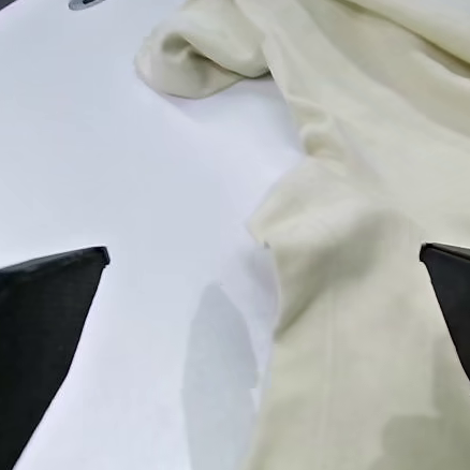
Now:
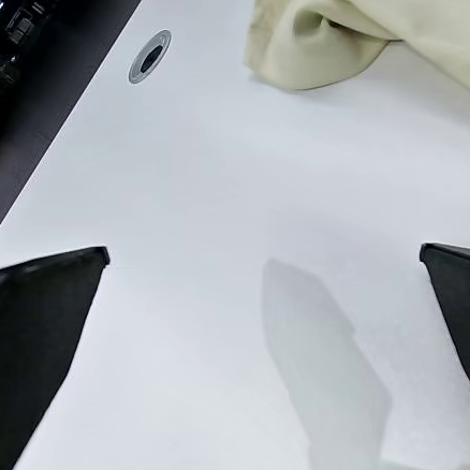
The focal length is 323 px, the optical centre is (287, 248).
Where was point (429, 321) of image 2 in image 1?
[247, 210]
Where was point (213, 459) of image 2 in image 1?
hidden
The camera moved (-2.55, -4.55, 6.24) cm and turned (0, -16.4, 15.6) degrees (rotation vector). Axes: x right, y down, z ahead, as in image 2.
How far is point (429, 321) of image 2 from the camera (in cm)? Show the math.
Same point in image 1: (247, 210)
Lens distortion: small
With the camera's turn undone = (247, 210) rotated by (0, 16.4, -15.6) degrees = (330, 210)
Disparity in y = 210 - 321 = -111 px
Pixels from centre = 210 - 248 = -38 px
Depth = (focal length · move down - pixels from centre · move ahead) / disparity = (323 · (-4.55) - (-38) · 6.24) / (-111) = (-1469.65 - (-237.12)) / (-111) = -1232.53 / (-111) = 11.1 cm
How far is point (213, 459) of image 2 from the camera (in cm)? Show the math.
Same point in image 1: hidden, so can't triangulate
Depth by eye ≈ 13.8 cm
